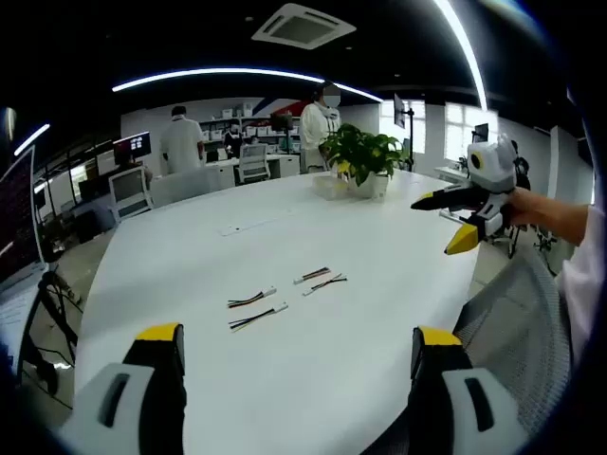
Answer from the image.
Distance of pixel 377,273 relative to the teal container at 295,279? I don't see a teal container.
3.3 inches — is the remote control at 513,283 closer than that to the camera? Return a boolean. I can't spot any remote control.
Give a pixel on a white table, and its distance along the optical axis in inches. 360,379, 7.6 inches
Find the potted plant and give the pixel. 360,156
